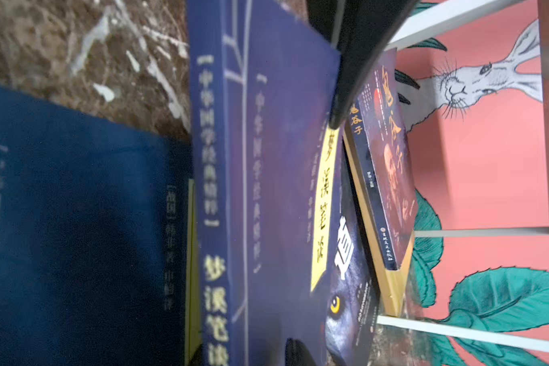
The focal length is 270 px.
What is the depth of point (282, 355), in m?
0.092
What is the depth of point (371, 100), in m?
0.277
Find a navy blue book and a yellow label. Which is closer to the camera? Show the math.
Navy blue book: pixel (28, 334), depth ≈ 8.4 cm
Yellow label: pixel (321, 207), depth ≈ 12.9 cm
Comparison: 8.4 < 12.9
Closer: navy blue book
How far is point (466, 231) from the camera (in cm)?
42.3
